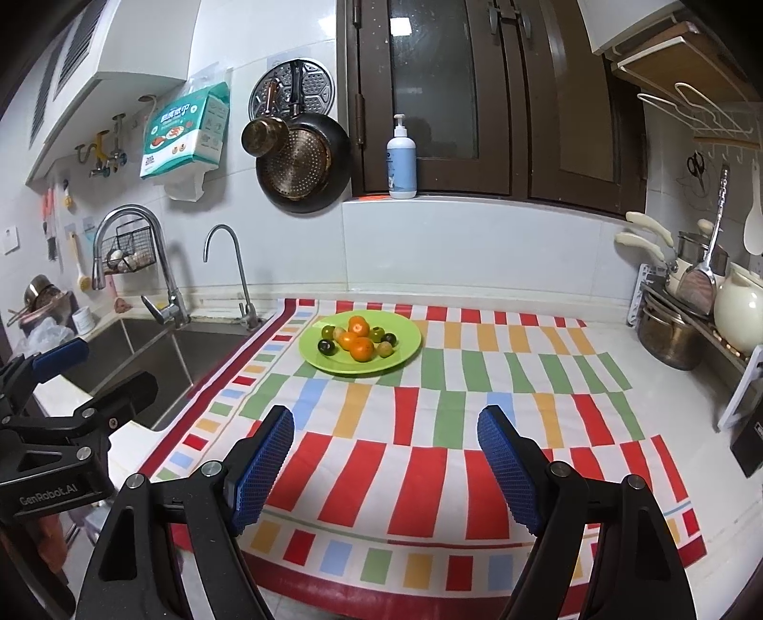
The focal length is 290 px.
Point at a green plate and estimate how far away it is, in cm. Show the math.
Location: (406, 356)
Endpoints: (298, 349), (422, 336)
Size in the image = √((422 - 298)² + (349 - 336)²) = 125 px
Real size ≈ 22.0 cm
Distance from the camera = focal length · real size / size in the image = 290 · 22.0 / 125 = 51.0 cm
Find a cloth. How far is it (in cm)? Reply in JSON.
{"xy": [477, 381], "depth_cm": 43.1}
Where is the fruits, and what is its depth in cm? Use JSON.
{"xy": [358, 340], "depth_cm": 48.1}
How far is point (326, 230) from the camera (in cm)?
61.4
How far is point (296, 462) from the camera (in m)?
0.306
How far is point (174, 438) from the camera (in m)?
0.320
